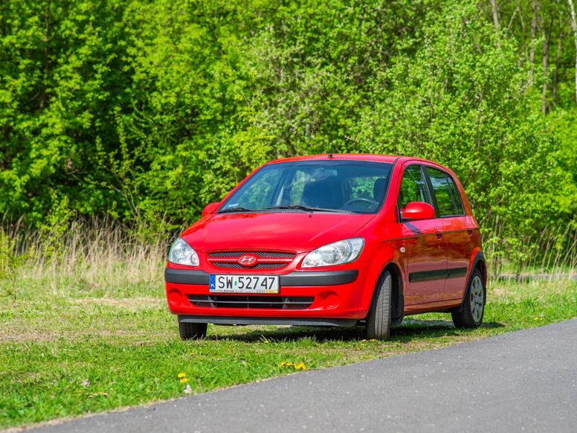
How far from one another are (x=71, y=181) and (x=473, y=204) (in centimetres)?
1680

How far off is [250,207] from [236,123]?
23618 mm

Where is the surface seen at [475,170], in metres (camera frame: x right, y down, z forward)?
(3.79, -0.94, 22.67)

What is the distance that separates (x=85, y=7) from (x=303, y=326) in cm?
2357

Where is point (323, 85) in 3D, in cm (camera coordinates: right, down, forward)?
(101, -381, 3276)

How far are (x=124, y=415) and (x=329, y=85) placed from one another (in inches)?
1060

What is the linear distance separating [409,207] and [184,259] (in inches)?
84.3

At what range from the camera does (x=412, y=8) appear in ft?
114

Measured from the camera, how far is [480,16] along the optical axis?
2879 cm

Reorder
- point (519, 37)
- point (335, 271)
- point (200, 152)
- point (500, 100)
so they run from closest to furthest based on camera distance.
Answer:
point (335, 271)
point (500, 100)
point (200, 152)
point (519, 37)

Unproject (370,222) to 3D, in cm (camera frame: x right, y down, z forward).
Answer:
(73, 6, 994)

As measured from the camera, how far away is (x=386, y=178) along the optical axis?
10774 millimetres

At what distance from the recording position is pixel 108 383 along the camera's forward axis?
7.30 meters

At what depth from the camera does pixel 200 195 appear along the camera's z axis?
33377 mm

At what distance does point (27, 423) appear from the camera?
5872 millimetres

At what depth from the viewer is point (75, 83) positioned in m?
33.0

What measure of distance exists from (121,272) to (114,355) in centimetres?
965

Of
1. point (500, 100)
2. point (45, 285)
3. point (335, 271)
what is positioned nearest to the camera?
point (335, 271)

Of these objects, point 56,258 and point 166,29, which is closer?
point 56,258

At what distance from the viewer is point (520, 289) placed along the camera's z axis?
18311mm

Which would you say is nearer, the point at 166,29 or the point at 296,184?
the point at 296,184

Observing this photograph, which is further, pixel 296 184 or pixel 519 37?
pixel 519 37

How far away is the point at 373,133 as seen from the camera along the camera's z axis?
24898 millimetres
